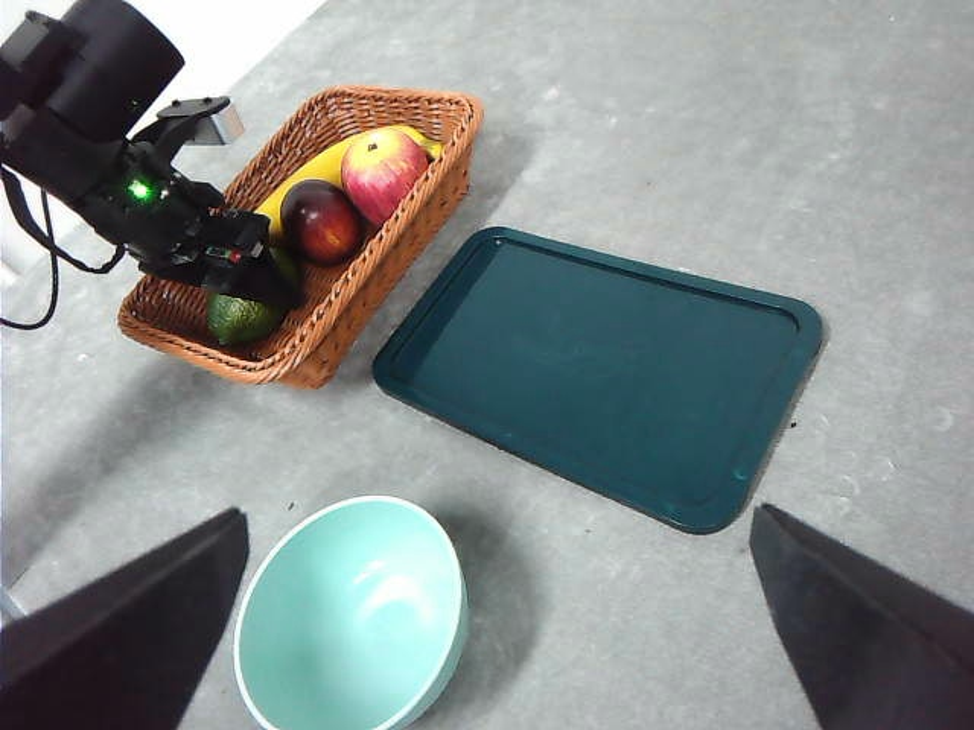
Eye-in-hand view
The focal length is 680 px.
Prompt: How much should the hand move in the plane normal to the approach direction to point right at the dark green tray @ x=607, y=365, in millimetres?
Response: Right by 69 millimetres and down by 88 millimetres

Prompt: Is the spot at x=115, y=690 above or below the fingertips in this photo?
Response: Below

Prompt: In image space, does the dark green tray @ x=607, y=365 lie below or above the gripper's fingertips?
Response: Above

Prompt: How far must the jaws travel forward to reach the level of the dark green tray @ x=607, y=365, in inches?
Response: 12.0 inches

